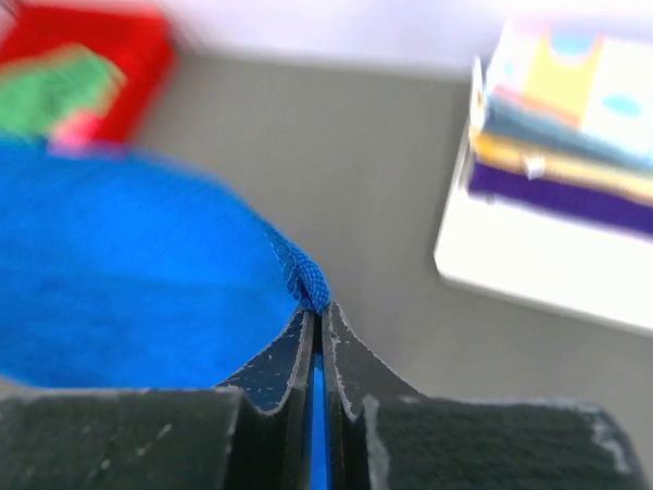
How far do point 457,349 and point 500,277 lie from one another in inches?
3.48

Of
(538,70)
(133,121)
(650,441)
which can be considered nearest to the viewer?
(650,441)

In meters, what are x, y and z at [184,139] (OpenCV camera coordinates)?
(-0.214, -0.158, 0.642)

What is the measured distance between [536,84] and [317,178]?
27.6 cm

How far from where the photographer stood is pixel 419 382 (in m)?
0.443

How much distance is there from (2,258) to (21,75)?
2.044 ft

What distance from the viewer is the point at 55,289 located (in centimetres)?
24.1

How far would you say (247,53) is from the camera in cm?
67.3

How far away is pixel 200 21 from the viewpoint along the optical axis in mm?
640

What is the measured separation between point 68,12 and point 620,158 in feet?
2.646

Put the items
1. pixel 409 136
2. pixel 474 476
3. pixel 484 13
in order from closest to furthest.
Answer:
pixel 474 476 → pixel 484 13 → pixel 409 136

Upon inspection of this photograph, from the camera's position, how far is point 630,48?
0.473 metres

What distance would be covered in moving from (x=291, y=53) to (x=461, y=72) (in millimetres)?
250

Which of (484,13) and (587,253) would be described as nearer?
(587,253)

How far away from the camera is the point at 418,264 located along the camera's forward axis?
496 millimetres

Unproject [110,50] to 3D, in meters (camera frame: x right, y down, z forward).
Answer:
(-0.372, -0.335, 0.734)

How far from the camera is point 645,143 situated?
0.405 m

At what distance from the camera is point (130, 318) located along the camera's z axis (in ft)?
0.768

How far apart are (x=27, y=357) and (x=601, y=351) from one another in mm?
484

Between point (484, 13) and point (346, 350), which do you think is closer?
point (346, 350)

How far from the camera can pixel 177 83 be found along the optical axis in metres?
0.695

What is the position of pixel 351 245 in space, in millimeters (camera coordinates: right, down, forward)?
(31, 0, 522)

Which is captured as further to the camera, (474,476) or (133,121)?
(133,121)
